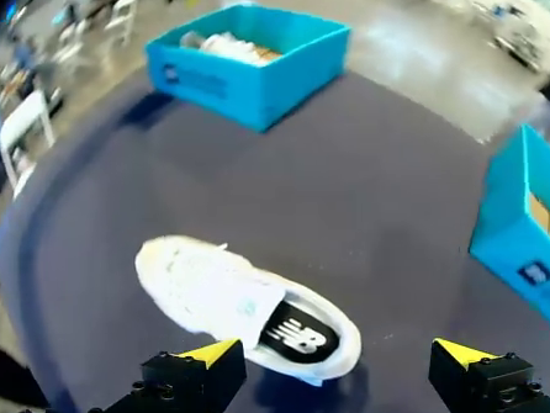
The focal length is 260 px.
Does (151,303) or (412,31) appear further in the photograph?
(412,31)

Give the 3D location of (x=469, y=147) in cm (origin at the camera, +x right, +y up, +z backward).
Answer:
(43.2, 15.9, -46.8)

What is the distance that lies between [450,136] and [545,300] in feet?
1.354

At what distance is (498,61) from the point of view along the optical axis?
3.095 m

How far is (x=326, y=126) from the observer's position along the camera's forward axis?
478 mm

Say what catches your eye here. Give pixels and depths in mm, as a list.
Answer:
- shoe (246, 308): 209 mm

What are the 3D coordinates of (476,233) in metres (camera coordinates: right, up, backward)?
(0.338, -0.035, -0.342)

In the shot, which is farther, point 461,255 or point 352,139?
point 352,139

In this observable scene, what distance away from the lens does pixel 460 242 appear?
345 millimetres

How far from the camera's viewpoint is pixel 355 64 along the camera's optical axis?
220.0 centimetres

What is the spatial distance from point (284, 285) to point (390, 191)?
0.261m

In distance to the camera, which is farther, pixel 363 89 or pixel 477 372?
pixel 363 89

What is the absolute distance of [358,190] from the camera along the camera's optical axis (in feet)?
1.304

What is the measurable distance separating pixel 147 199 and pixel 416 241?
1.445 feet

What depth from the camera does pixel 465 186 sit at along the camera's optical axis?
406mm

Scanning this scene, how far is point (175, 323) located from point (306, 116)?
0.423 m

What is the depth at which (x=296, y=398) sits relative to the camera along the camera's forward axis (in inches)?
9.77

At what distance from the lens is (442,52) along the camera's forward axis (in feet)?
8.865
